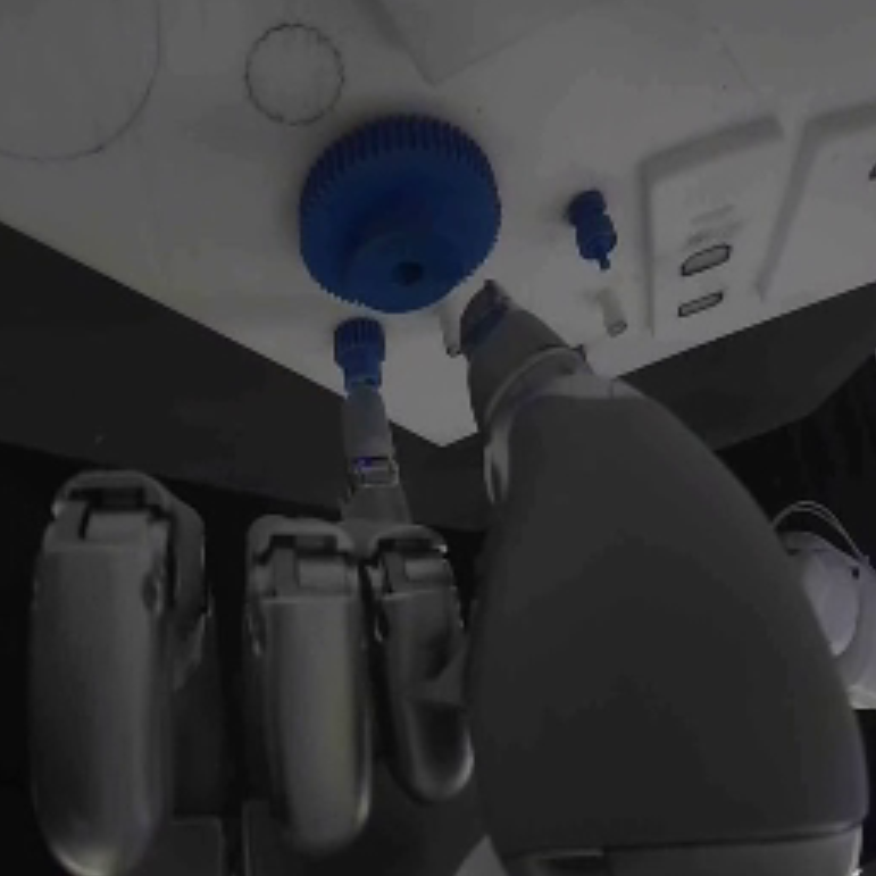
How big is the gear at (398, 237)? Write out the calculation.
Real span ≈ 4.9 cm
Edges: (398, 114), (398, 311)
Span in the image = 311 − 114 = 197 px
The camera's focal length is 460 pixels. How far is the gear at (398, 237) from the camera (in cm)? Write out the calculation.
Distance = focal length × real span ÷ span in the image = 460 × 4.9 ÷ 197 = 11.4 cm
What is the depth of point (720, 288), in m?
0.20
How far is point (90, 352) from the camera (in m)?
0.14
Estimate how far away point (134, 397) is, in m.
0.18
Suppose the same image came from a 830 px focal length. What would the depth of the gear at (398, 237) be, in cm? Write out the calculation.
Distance = focal length × real span ÷ span in the image = 830 × 4.9 ÷ 197 = 20.6 cm
